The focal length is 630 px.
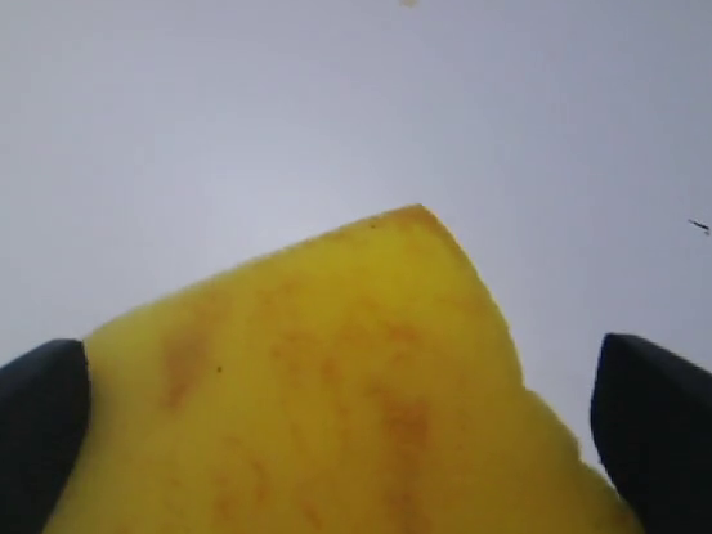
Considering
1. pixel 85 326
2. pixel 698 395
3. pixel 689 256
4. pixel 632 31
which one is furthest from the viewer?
pixel 632 31

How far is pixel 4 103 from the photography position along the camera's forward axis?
22.4 centimetres

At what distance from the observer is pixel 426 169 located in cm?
23.0

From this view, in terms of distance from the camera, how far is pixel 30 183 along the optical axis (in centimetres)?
20.8

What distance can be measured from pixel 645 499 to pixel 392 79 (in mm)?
186

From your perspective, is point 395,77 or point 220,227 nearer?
point 220,227

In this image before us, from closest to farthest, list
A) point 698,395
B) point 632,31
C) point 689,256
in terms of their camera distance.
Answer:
point 698,395
point 689,256
point 632,31

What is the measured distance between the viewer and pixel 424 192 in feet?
0.74

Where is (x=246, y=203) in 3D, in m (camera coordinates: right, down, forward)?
(-0.037, -0.021, 0.213)

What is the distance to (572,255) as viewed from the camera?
21.7 cm

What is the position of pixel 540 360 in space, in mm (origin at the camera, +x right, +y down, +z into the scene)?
(55, 28, 195)

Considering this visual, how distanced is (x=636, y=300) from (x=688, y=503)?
122 millimetres

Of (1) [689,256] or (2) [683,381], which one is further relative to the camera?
(1) [689,256]

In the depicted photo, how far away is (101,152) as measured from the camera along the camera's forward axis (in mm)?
218

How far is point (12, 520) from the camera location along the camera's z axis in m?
0.10

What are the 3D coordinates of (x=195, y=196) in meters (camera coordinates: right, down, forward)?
(-0.054, -0.024, 0.212)

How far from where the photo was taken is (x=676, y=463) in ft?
0.33

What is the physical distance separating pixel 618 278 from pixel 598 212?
0.088 ft

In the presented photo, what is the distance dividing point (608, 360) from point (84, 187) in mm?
169

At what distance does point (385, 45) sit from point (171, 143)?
3.96 inches

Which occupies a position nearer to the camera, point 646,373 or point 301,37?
point 646,373

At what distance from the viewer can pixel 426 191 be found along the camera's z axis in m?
0.23

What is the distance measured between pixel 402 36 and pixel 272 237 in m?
0.12
